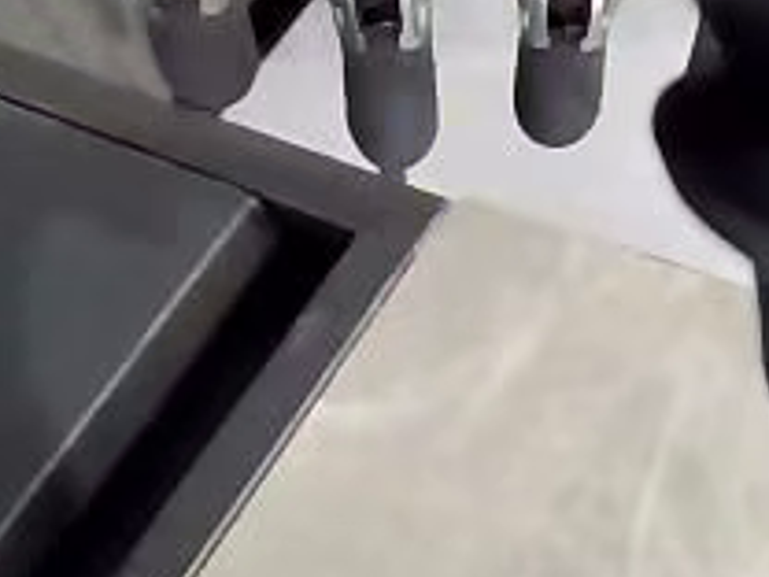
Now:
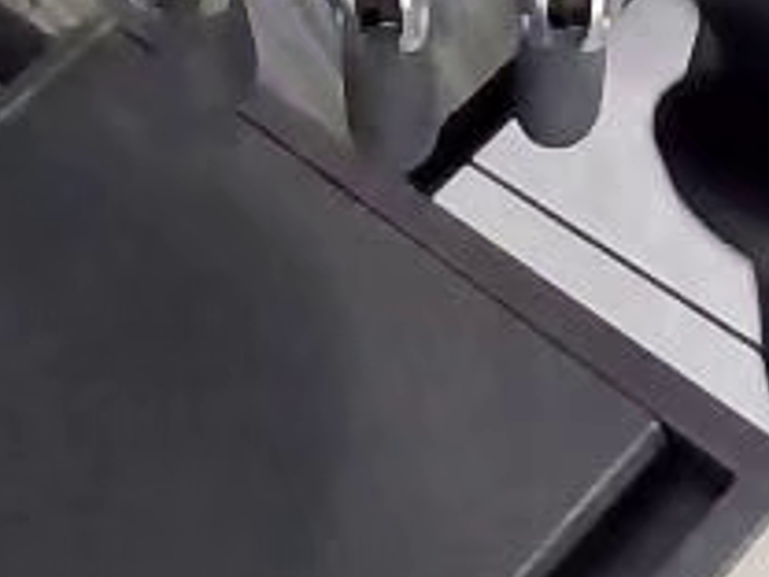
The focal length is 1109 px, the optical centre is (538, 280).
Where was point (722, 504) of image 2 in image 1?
[323, 328]
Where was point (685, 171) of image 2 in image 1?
on the gripper
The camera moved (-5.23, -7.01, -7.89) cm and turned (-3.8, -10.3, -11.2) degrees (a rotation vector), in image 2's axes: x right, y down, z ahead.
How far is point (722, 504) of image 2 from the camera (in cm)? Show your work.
Same point in image 1: (323, 328)
Lens distortion: small
Without the rotation = (323, 328) rotated by (3.8, 10.3, 11.2) degrees = (526, 232)
Shift in y = 232 - 504 = -272 px
Pixels from centre = 232 - 280 = -48 px
Depth = (focal length * move down - pixels from centre * move ahead) / shift = (1109 * (-7.01) - (-48) * (-7.89)) / (-272) = (-7774.09 - 378.72) / (-272) = -8152.81 / (-272) = 30.0 cm
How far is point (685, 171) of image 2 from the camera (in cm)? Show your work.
Same point in image 1: it moves with the camera, so can't triangulate
Depth by eye: about 7.1 cm
